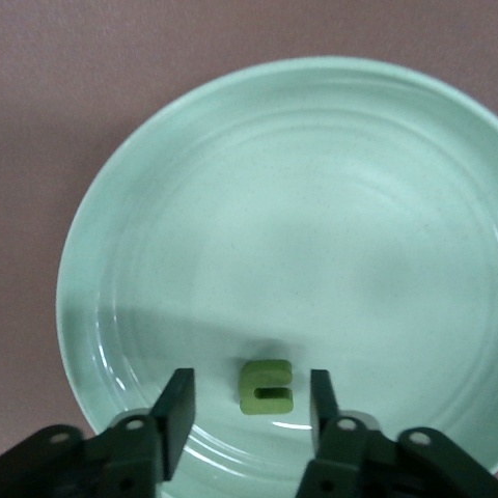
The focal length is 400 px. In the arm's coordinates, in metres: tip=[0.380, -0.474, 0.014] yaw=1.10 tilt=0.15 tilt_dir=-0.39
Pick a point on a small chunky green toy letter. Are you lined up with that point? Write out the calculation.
Small chunky green toy letter: at (265, 387)
Going straight down, the gripper lands at: (252, 390)
Offset right in the picture ≈ 0.005 m
Offset up in the picture ≈ 0.000 m
Picture right, in the arm's axes = (cos(yaw), sin(yaw)) = (cos(1.10), sin(1.10)) = (0.454, 0.891)
Picture up, in the arm's axes = (-sin(yaw), cos(yaw)) = (-0.891, 0.454)
Move = offset right × picture right + offset up × picture up = 0.005 × (0.454, 0.891) + 0.000 × (-0.891, 0.454) = (0.002, 0.004) m
Target = tip + move = (0.380, -0.474) + (0.002, 0.004) = (0.382, -0.470) m
Distance to move = √(0.002² + 0.004²) = 0.004 m
Lined up (within 0.02 m)? 0.004 < 0.02, so yes
